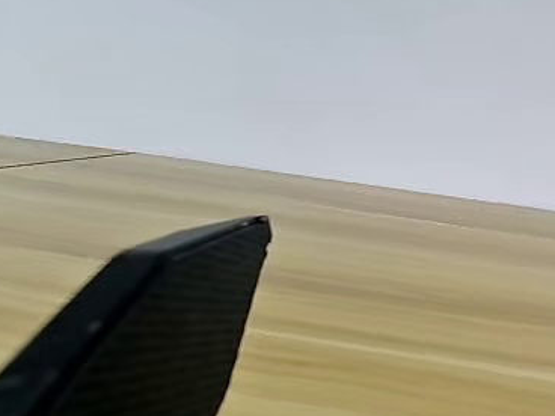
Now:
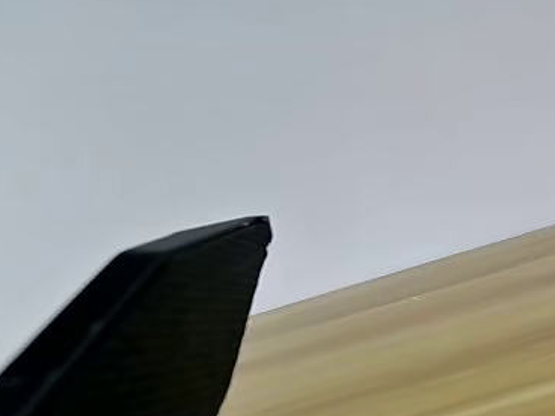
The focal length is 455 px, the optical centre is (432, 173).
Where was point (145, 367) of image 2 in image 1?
on the gripper
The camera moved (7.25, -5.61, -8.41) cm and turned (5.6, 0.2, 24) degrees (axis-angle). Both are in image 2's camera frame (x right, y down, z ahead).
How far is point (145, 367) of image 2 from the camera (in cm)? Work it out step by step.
Same point in image 1: it moves with the camera, so can't triangulate
Depth by eye ≈ 6.0 cm
